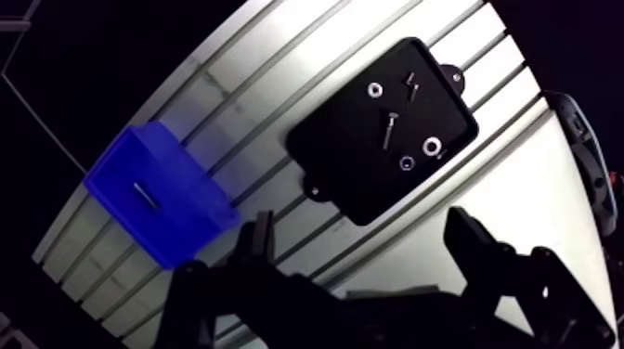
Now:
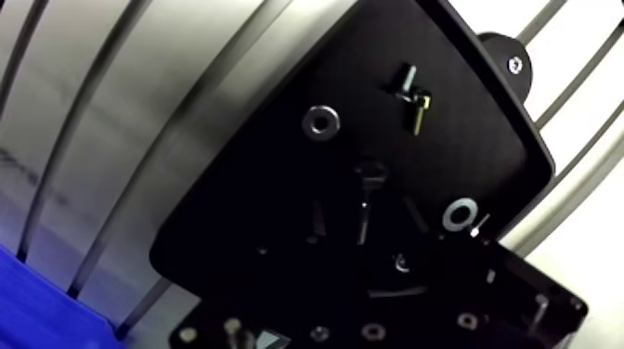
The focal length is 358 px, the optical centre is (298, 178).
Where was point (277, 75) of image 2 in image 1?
[359, 69]
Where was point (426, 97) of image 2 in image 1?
[416, 84]
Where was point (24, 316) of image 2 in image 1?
[186, 171]
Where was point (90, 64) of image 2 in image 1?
[281, 47]
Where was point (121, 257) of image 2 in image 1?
[259, 147]
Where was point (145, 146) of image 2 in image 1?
[297, 88]
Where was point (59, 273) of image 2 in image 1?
[210, 156]
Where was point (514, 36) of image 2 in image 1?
[458, 66]
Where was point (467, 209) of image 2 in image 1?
[435, 144]
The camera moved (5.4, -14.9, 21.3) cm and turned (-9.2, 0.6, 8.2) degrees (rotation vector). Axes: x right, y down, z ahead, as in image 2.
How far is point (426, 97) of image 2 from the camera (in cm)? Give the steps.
In image 1: (416, 84)
Lens distortion: too large to triangulate
Depth ≈ 15.1 cm
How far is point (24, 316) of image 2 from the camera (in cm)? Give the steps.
In image 1: (186, 171)
Lens distortion: too large to triangulate
Depth ≈ 17.9 cm
